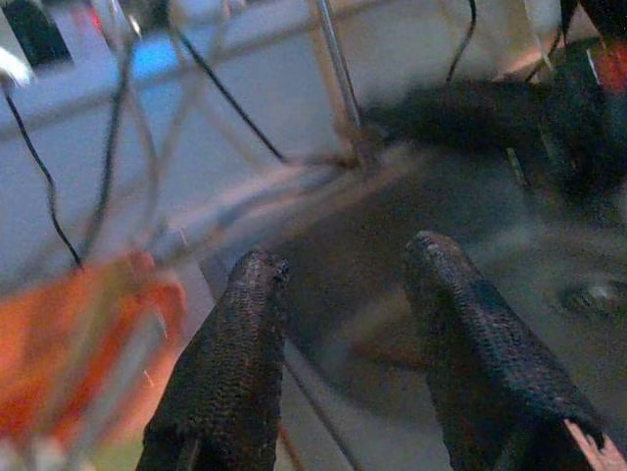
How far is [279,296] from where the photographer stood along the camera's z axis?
8.6cm

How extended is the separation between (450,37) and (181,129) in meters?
0.41

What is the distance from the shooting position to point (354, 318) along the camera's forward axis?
49.6 centimetres

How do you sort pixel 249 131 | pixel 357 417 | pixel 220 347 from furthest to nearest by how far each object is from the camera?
pixel 249 131, pixel 357 417, pixel 220 347

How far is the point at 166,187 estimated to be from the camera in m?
0.46

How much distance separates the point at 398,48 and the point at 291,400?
50.7 cm

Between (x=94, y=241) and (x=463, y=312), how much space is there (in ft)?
1.49

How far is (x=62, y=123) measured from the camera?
396 mm

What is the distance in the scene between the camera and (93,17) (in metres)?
0.43

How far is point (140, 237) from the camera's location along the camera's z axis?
1.509ft

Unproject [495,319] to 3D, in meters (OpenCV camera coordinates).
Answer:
(0.030, 0.014, 0.066)

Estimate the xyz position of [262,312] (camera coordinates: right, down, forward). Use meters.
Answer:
(-0.010, 0.015, 0.075)

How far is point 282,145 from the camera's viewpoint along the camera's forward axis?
0.51m

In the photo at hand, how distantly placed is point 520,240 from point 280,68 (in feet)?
1.33

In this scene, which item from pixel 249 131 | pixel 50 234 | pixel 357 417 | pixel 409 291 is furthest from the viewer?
pixel 249 131

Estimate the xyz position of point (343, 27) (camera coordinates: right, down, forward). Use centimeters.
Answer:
(3.5, -26.8, 51.1)

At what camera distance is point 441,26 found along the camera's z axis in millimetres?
573

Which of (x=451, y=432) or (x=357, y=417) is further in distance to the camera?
(x=357, y=417)

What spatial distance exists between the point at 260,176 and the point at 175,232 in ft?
0.41

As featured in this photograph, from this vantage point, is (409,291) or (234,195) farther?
(234,195)

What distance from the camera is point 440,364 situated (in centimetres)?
7.5

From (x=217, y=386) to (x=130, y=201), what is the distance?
0.43 metres

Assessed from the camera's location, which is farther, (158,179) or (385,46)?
(385,46)
